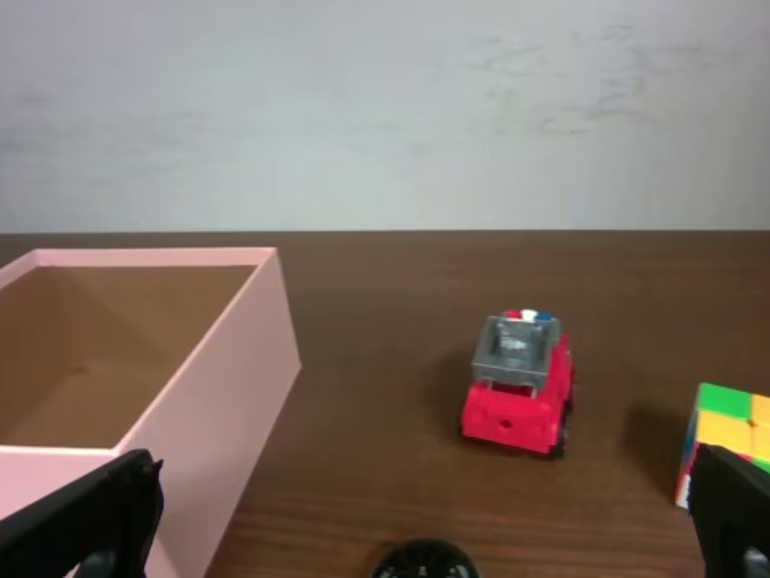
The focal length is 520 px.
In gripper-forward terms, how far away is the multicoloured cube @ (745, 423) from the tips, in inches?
Still 5 inches.
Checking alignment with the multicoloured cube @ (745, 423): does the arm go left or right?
Easy: right.
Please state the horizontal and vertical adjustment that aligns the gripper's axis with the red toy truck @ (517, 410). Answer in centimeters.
It's 6 centimeters right and 11 centimeters down.
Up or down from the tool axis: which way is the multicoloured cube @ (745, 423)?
It's down in the gripper's frame.
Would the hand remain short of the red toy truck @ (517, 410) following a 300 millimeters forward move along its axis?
no
